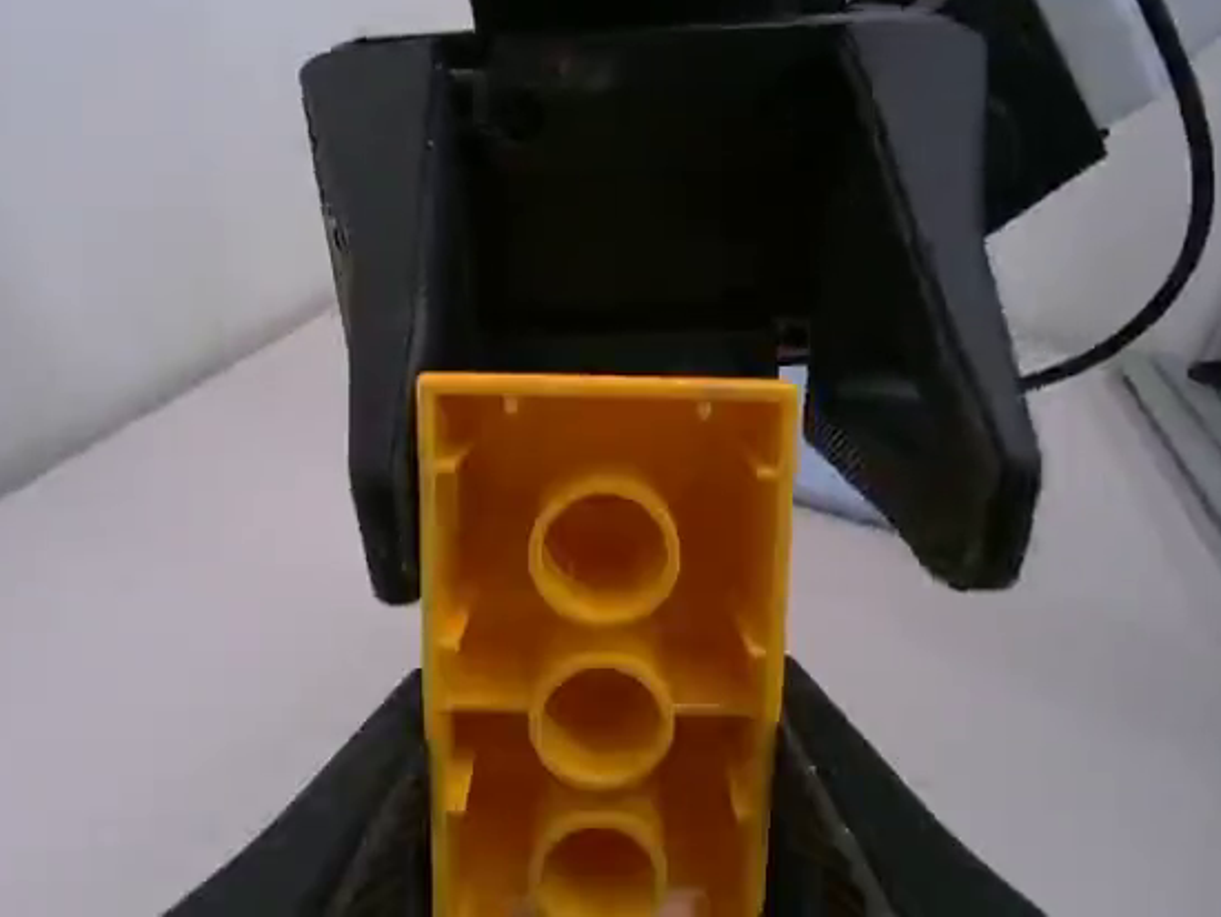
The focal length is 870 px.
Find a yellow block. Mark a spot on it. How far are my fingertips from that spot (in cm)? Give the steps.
Where the fingertips would meet: at (602, 707), depth ~ 9.5 cm
Yellow block: at (607, 516), depth ~ 8.4 cm
Forward = object depth - fingertip depth = 8.4 - 9.5 = -1.1 cm
Right of the fingertips ~ 0.0 cm
Down from the fingertips ~ -2.3 cm
Straight-line distance = sqrt(forward**2 + right**2 + down**2) = sqrt((-1.1)**2 + 0.0**2 + (-2.3)**2) = 2.5 cm
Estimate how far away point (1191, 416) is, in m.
0.701
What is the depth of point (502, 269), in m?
0.144
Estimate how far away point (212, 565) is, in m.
0.425
